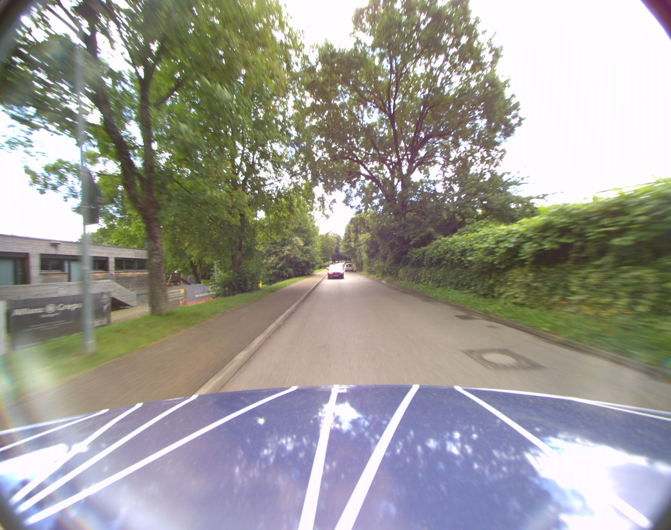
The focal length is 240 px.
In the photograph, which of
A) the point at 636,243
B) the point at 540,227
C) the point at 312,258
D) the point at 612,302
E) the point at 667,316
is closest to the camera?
the point at 667,316

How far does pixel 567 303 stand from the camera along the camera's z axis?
4906mm

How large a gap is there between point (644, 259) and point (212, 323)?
9244mm

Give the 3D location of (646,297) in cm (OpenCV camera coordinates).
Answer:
(485, 46, 369)

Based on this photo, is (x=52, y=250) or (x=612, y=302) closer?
(x=612, y=302)

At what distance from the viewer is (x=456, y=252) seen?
930cm

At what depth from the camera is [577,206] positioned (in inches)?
201

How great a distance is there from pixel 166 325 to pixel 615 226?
9.60 m

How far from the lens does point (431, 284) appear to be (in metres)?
11.9

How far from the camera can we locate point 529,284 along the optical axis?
5.86 meters

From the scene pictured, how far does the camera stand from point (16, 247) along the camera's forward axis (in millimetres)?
11808

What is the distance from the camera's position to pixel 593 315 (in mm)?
4380

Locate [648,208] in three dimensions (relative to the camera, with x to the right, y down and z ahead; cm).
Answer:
(512, -97, 387)

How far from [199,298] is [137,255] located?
6.55 meters

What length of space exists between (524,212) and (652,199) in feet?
31.8

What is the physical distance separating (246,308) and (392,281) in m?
12.5

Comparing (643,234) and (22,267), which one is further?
(22,267)

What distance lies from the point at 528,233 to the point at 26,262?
72.0 feet

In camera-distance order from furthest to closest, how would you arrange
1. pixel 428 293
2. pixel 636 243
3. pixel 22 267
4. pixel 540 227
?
pixel 22 267, pixel 428 293, pixel 540 227, pixel 636 243

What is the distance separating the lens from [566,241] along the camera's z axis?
16.6ft

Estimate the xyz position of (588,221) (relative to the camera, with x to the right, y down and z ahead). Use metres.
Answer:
(4.89, -0.90, 4.58)

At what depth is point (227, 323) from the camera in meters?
6.66

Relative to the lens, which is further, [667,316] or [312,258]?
[312,258]
